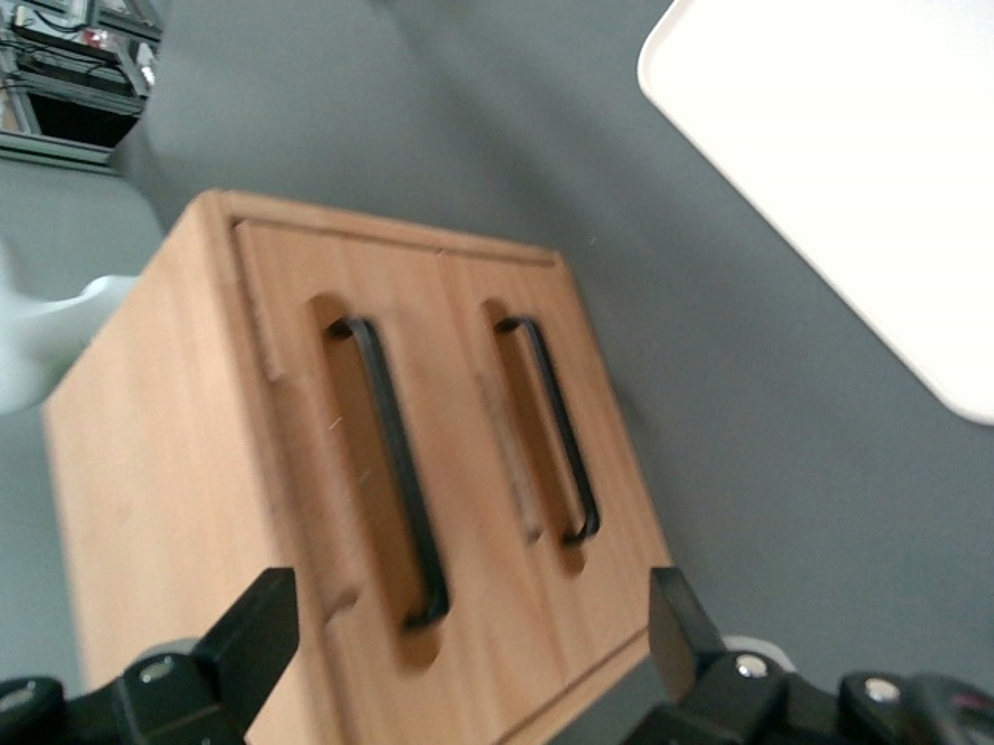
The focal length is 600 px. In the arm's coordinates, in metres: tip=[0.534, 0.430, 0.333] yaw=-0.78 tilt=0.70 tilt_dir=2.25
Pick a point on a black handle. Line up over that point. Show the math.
Black handle: at (347, 326)
Going straight down, the gripper lands at: (813, 419)
Offset right in the picture ≈ -0.177 m
Offset up in the picture ≈ 0.071 m
Picture right, in the arm's axes = (cos(yaw), sin(yaw)) = (cos(-0.78), sin(-0.78)) = (0.711, -0.703)
Picture up, in the arm's axes = (-sin(yaw), cos(yaw)) = (0.703, 0.711)
Move = offset right × picture right + offset up × picture up = -0.177 × (0.711, -0.703) + 0.071 × (0.703, 0.711) = (-0.076, 0.175) m
Goal = tip + move = (0.534, 0.430) + (-0.076, 0.175) = (0.458, 0.605) m
Distance to move = √((-0.076)² + 0.175²) = 0.191 m
Lined up to begin with (within 0.02 m)? 0.191 ≥ 0.02, so no
